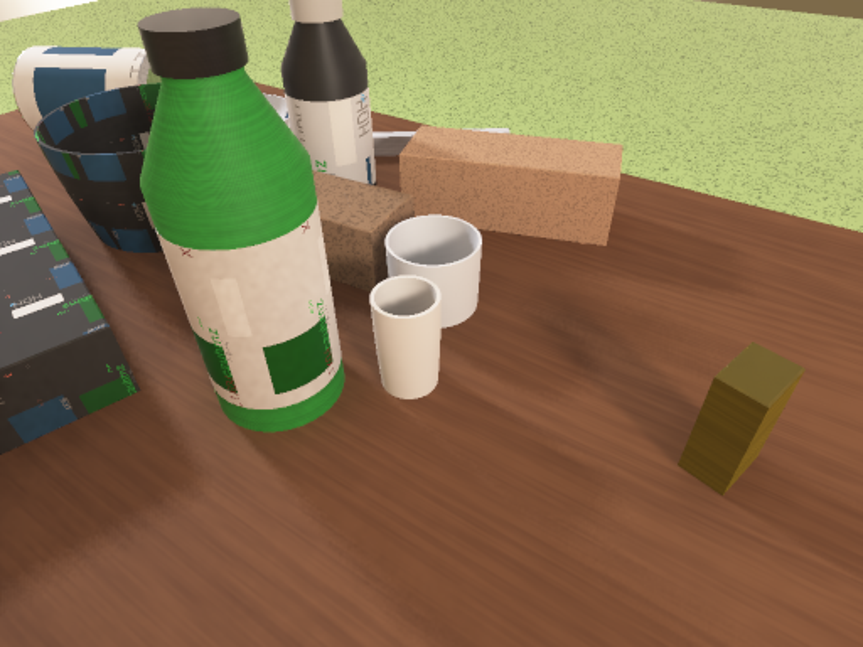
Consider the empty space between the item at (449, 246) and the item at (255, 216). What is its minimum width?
4 centimetres
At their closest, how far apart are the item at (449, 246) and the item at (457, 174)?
5 centimetres
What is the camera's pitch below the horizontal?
40 deg
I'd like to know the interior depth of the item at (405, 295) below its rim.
5 centimetres
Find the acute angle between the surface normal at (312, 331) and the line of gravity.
90 deg
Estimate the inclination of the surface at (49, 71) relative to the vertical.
49 deg
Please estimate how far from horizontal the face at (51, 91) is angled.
65 deg
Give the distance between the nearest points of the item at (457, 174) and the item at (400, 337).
13 centimetres
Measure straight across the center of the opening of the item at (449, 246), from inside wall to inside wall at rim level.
5 centimetres
